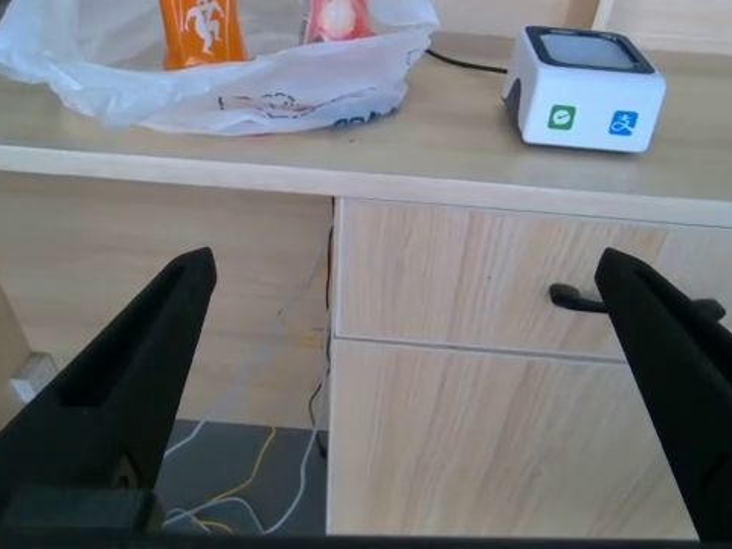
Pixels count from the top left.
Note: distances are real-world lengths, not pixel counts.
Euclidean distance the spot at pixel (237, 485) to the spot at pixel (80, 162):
93.3 centimetres
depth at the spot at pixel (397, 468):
52.0 centimetres
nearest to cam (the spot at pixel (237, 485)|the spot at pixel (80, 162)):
the spot at pixel (80, 162)
